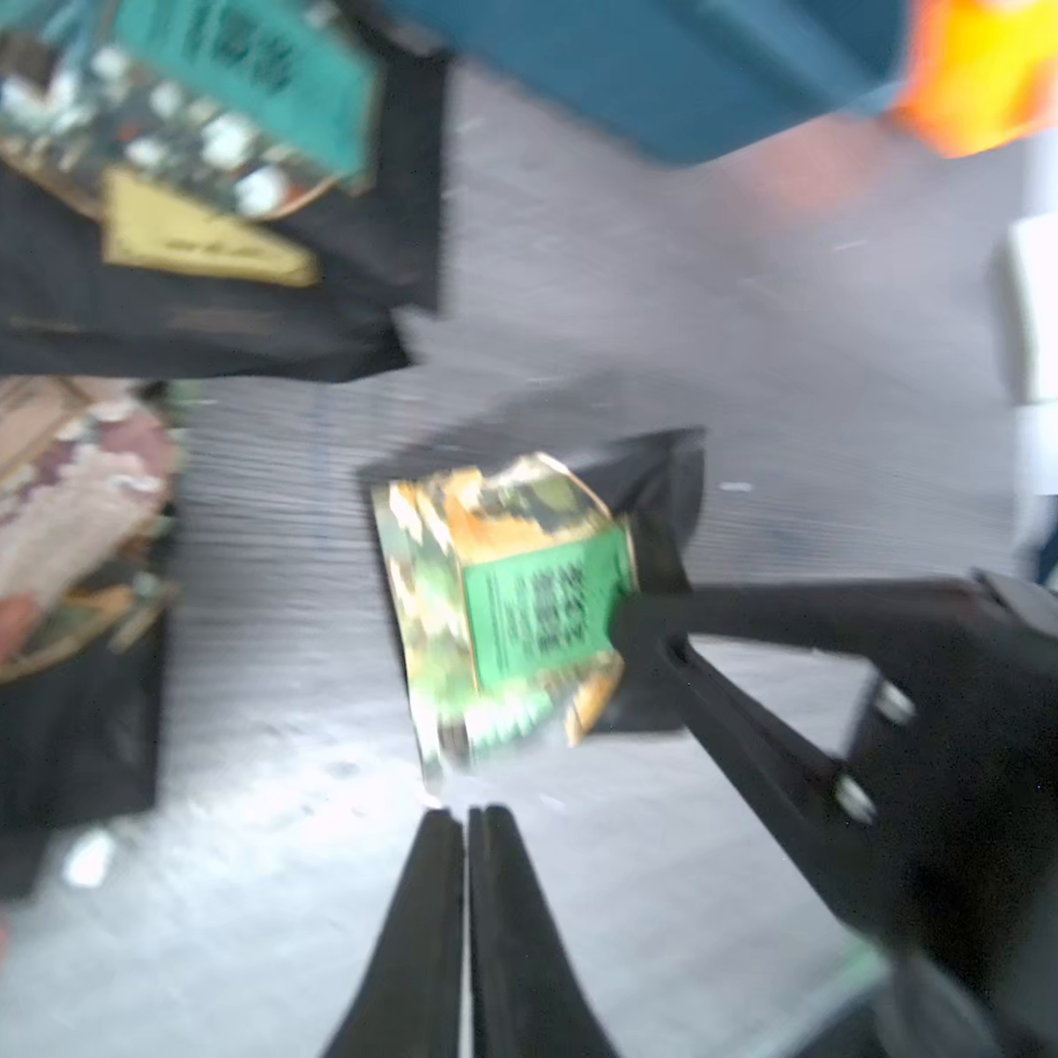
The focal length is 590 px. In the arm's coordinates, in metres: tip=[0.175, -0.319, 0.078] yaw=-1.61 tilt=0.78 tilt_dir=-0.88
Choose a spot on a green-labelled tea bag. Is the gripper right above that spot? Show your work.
Green-labelled tea bag: pixel (510, 623)
Spot straight below the gripper: (306, 736)
Gap right in the image ≈ 0.048 m
Gap up in the image ≈ 0.024 m
Image right, in the arm's axes = (cos(yaw), sin(yaw)) = (cos(-1.61), sin(-1.61)) = (-0.039, -0.999)
Image up, in the arm's axes = (-sin(yaw), cos(yaw)) = (0.999, -0.039)
Move = gap right × image right + gap up × image up = 0.048 × (-0.039, -0.999) + 0.024 × (0.999, -0.039) = (0.022, -0.049) m
New position = tip + move = (0.175, -0.319) + (0.022, -0.049) = (0.197, -0.368) m
Distance to move = √(0.022² + (-0.049)²) = 0.054 m
Lined up (within 0.02 m)? 0.054 ≥ 0.02, so no
